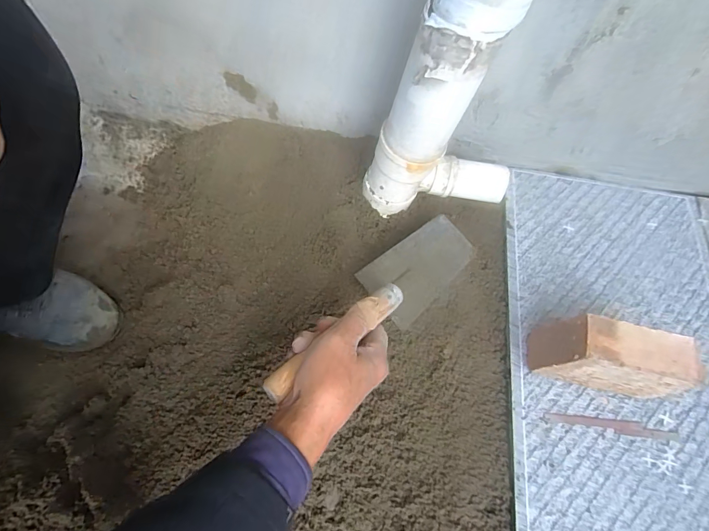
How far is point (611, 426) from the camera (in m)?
0.48
